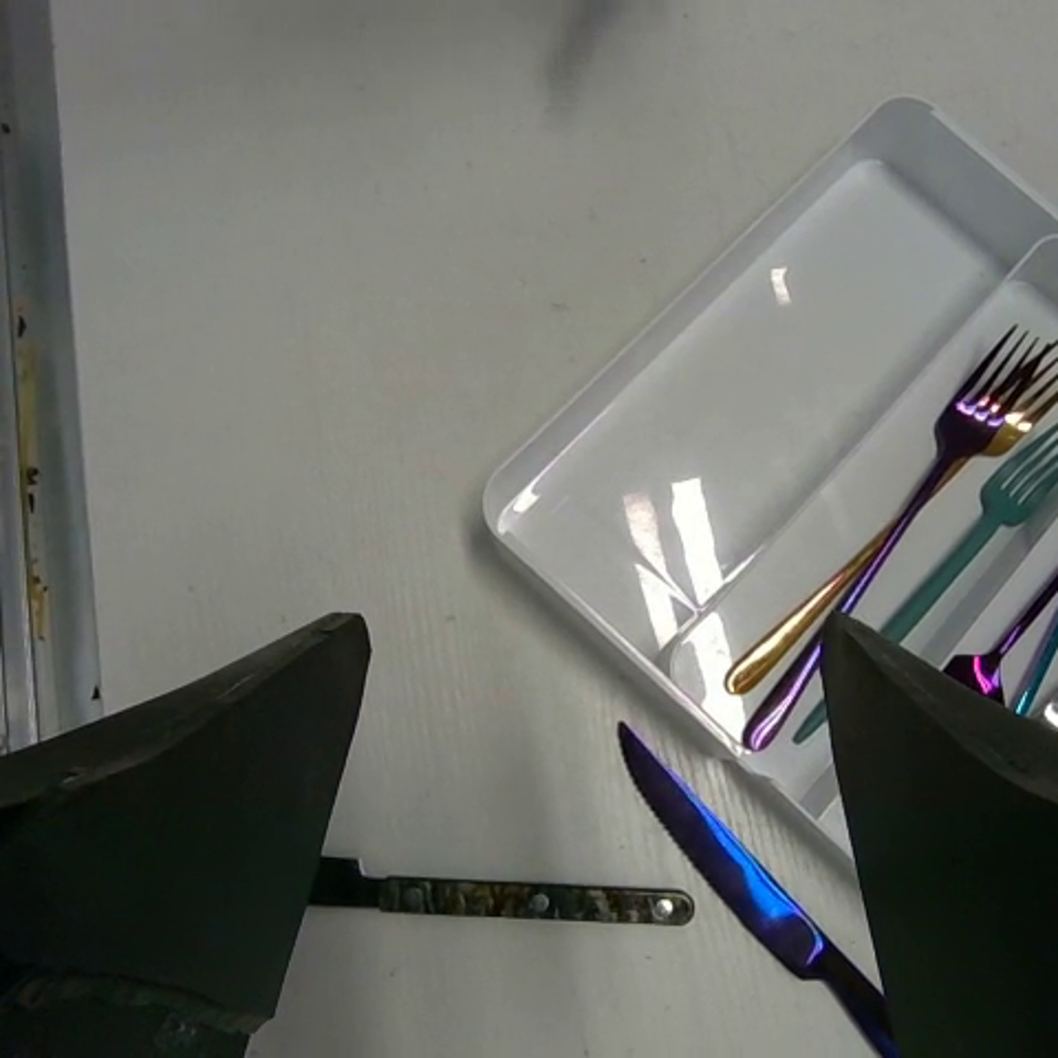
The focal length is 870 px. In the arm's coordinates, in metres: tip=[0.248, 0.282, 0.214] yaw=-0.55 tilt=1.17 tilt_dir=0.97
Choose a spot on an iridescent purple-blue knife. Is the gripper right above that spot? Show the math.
Iridescent purple-blue knife: at (732, 871)
Spot straight below the gripper: (555, 720)
Gap right in the picture ≈ 0.070 m
Gap up in the picture ≈ -0.057 m
Picture right, in the arm's axes = (cos(yaw), sin(yaw)) = (cos(-0.55), sin(-0.55)) = (0.853, -0.523)
Picture up, in the arm's axes = (-sin(yaw), cos(yaw)) = (0.523, 0.853)
Move = gap right * picture right + gap up * picture up = 0.070 * (0.853, -0.523) + (-0.057) * (0.523, 0.853) = (0.030, -0.085) m
Target = tip + move = (0.248, 0.282) + (0.030, -0.085) = (0.278, 0.197) m
Length of the move = sqrt(0.030^2 + (-0.085)^2) = 0.090 m
Lined up (within 0.02 m)? 0.090 >= 0.02, so no
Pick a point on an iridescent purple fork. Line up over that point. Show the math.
Iridescent purple fork: at (1012, 380)
Spot straight below the gripper: (555, 720)
Gap right in the picture ≈ 0.199 m
Gap up in the picture ≈ 0.151 m
Picture right, in the arm's axes = (cos(yaw), sin(yaw)) = (cos(-0.55), sin(-0.55)) = (0.853, -0.523)
Picture up, in the arm's axes = (-sin(yaw), cos(yaw)) = (0.523, 0.853)
Move = gap right * picture right + gap up * picture up = 0.199 * (0.853, -0.523) + 0.151 * (0.523, 0.853) = (0.249, 0.025) m
Target = tip + move = (0.248, 0.282) + (0.249, 0.025) = (0.497, 0.307) m
Length of the move = sqrt(0.249^2 + 0.025^2) = 0.250 m
Lined up before moving (within 0.02 m)? 0.250 >= 0.02, so no
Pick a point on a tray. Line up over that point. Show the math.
Tray: at (752, 439)
Spot straight below the gripper: (555, 720)
Gap right in the picture ≈ 0.080 m
Gap up in the picture ≈ 0.120 m
Picture right, in the arm's axes = (cos(yaw), sin(yaw)) = (cos(-0.55), sin(-0.55)) = (0.853, -0.523)
Picture up, in the arm's axes = (-sin(yaw), cos(yaw)) = (0.523, 0.853)
Move = gap right * picture right + gap up * picture up = 0.080 * (0.853, -0.523) + 0.120 * (0.523, 0.853) = (0.131, 0.061) m
Target = tip + move = (0.248, 0.282) + (0.131, 0.061) = (0.379, 0.343) m
Length of the move = sqrt(0.131^2 + 0.061^2) = 0.145 m
Lined up before moving (within 0.02 m)? 0.145 >= 0.02, so no
